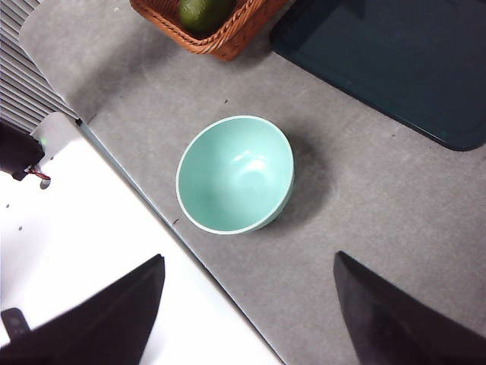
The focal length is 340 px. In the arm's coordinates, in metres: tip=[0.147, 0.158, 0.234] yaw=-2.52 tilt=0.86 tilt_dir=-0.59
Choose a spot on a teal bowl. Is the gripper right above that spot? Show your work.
Teal bowl: pixel (235, 173)
Going straight down, the gripper lands at: (338, 306)
Gap right in the picture ~ -0.097 m
Gap up in the picture ~ 0.139 m
Picture right, in the arm's axes = (cos(yaw), sin(yaw)) = (cos(-2.52), sin(-2.52)) = (-0.813, -0.582)
Picture up, in the arm's axes = (-sin(yaw), cos(yaw)) = (0.582, -0.813)
Move = gap right * picture right + gap up * picture up = -0.097 * (-0.813, -0.582) + 0.139 * (0.582, -0.813) = (0.160, -0.057) m
New position = tip + move = (0.147, 0.158) + (0.160, -0.057) = (0.307, 0.101) m
Distance to move = sqrt(0.160**2 + (-0.057)**2) = 0.170 m
Lined up (within 0.02 m)? 0.170 >= 0.02, so no
